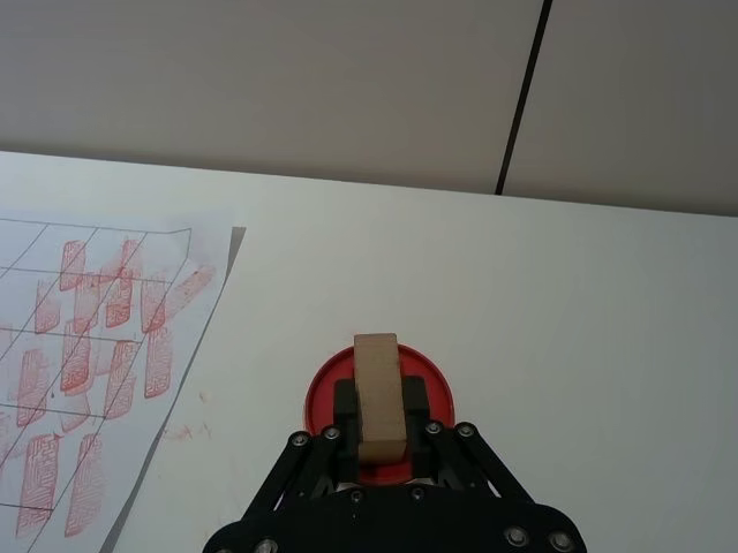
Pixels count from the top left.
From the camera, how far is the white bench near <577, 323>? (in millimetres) 248 mm
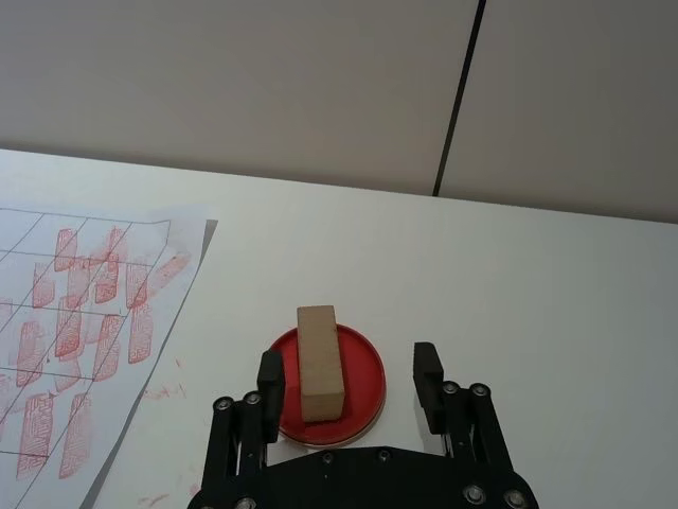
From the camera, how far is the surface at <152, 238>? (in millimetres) 290 mm
